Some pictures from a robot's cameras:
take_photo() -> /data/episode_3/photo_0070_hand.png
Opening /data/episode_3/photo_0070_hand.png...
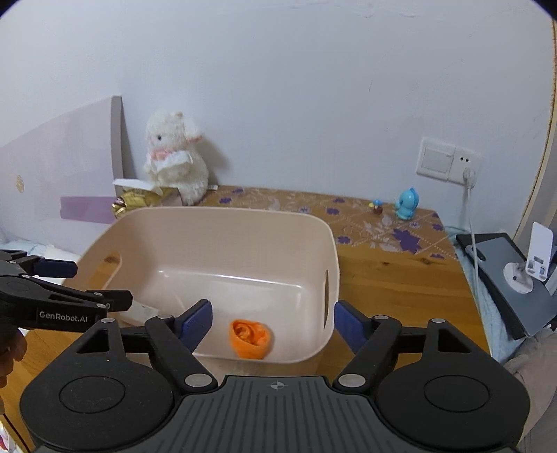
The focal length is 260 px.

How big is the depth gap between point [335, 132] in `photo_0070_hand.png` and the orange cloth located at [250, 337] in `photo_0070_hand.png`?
23.5 centimetres
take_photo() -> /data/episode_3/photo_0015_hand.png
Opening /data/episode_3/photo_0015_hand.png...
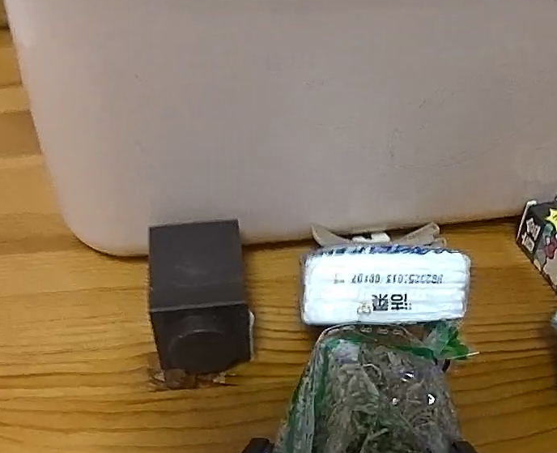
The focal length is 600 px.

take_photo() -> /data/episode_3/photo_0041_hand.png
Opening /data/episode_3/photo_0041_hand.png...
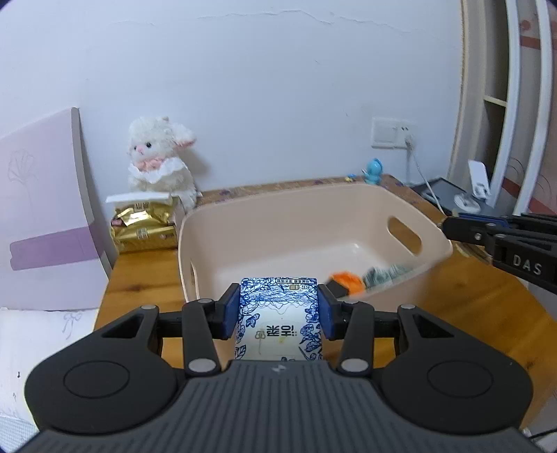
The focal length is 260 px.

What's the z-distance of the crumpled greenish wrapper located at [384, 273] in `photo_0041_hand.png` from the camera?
32.7 centimetres
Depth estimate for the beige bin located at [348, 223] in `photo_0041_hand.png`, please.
42.3 centimetres
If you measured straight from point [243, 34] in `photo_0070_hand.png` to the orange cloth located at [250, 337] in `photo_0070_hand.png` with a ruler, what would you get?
58.2 centimetres
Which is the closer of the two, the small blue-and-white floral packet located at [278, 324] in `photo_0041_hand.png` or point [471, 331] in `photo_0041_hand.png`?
The small blue-and-white floral packet located at [278, 324] in `photo_0041_hand.png`
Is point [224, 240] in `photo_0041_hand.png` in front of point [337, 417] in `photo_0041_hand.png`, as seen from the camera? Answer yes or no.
No
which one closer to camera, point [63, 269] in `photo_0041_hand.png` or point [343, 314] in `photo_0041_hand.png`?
Point [343, 314] in `photo_0041_hand.png`
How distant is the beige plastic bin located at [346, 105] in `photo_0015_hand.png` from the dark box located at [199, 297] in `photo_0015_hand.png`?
7.6 centimetres
